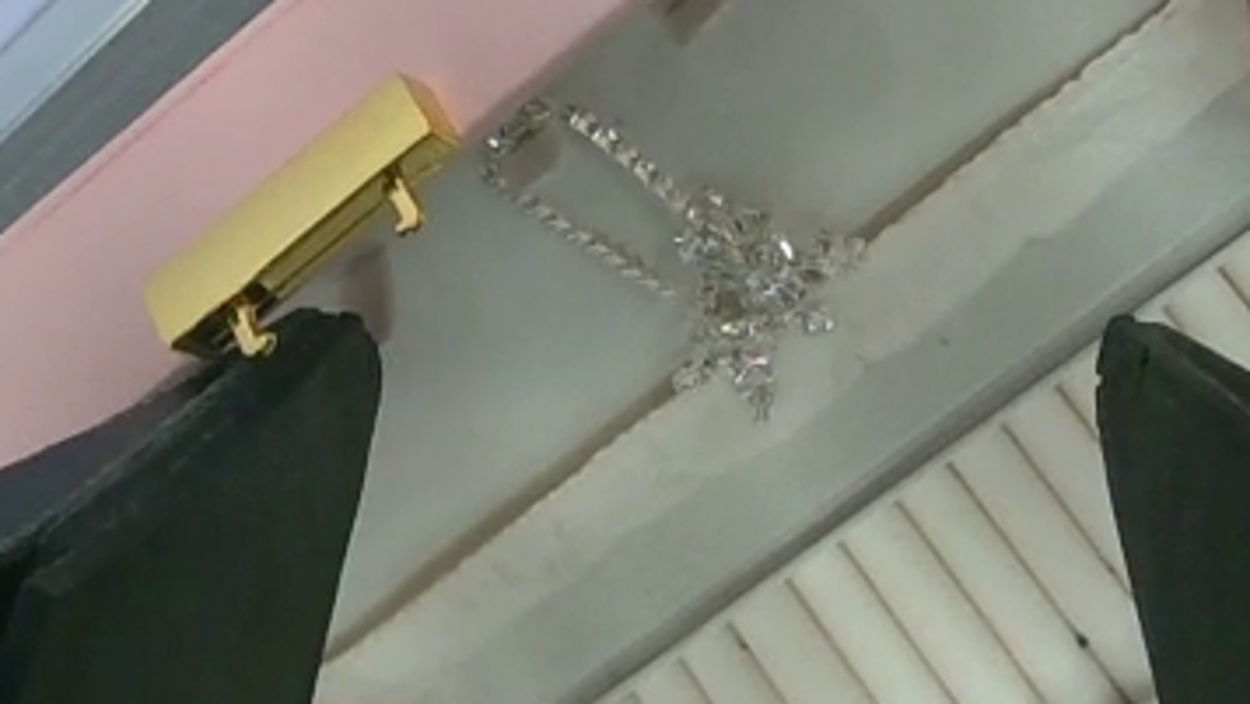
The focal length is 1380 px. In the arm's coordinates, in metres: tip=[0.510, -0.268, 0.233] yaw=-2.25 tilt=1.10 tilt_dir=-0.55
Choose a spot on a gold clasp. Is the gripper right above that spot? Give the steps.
Gold clasp: pixel (211, 306)
Where the gripper would land: (895, 397)
Offset right in the image ≈ -0.040 m
Offset up in the image ≈ 0.001 m
Image right, in the arm's axes = (cos(yaw), sin(yaw)) = (cos(-2.25), sin(-2.25)) = (-0.628, -0.778)
Image up, in the arm's axes = (-sin(yaw), cos(yaw)) = (0.778, -0.628)
Move = offset right × image right + offset up × image up = -0.040 × (-0.628, -0.778) + 0.001 × (0.778, -0.628) = (0.026, 0.030) m
New position = tip + move = (0.510, -0.268) + (0.026, 0.030) = (0.536, -0.238) m
Length of the move = √(0.026² + 0.030²) = 0.040 m
Lined up (within 0.02 m)? 0.040 ≥ 0.02, so no
